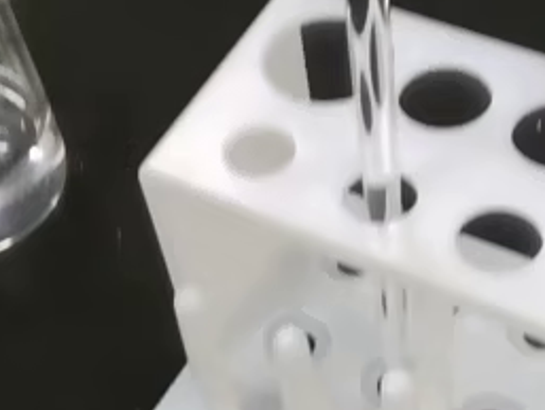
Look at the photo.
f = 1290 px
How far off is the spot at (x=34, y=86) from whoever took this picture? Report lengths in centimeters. 38.6cm.
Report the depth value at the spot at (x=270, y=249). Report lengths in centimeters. 30.3cm.
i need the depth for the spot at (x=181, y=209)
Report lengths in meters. 0.298m.
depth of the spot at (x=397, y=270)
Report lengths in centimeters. 27.0cm.
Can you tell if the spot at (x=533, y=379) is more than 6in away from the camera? Yep.
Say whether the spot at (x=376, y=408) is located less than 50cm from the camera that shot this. Yep.
